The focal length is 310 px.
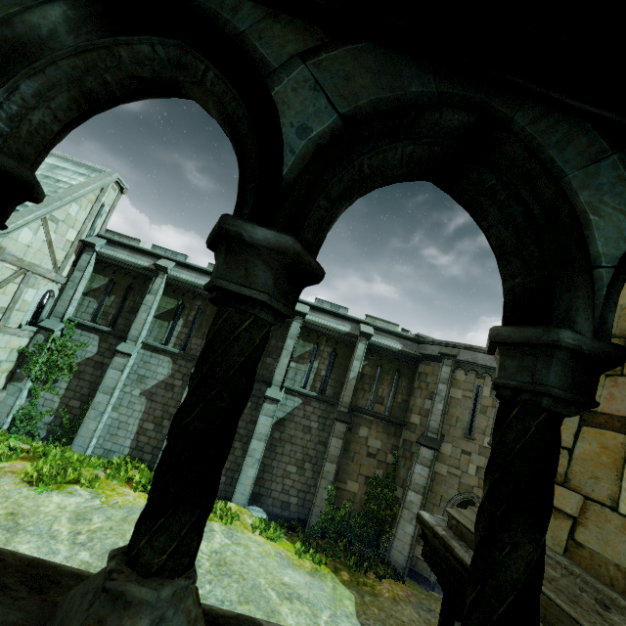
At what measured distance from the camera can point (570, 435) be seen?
303cm

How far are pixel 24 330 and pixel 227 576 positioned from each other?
13511 mm

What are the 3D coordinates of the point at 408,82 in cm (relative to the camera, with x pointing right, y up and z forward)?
(30, 72, 98)

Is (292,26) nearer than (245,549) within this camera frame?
Yes

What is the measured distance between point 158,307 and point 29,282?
5166 millimetres

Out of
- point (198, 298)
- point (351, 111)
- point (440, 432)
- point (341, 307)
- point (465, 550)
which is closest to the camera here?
point (351, 111)

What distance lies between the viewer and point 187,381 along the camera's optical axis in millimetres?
15492

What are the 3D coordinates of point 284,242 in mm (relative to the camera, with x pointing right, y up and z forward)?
(-76, 186, 822)

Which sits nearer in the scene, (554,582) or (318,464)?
(554,582)

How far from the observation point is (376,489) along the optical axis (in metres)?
15.2

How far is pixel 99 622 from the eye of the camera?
2.28 ft

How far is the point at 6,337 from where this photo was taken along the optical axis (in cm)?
1338

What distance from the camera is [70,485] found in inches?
440

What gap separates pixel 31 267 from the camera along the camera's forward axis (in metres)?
13.4

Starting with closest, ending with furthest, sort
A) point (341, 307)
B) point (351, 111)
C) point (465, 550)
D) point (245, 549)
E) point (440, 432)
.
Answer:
point (351, 111), point (465, 550), point (245, 549), point (440, 432), point (341, 307)

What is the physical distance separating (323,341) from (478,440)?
8.53 meters

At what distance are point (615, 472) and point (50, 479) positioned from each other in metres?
14.9

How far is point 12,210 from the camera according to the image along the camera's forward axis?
1.04m

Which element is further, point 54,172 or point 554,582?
point 54,172

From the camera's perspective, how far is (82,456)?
1288cm

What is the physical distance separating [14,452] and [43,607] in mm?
16052

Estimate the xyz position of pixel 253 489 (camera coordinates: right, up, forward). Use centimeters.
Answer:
(-277, -826, 1464)

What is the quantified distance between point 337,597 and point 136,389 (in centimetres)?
1192
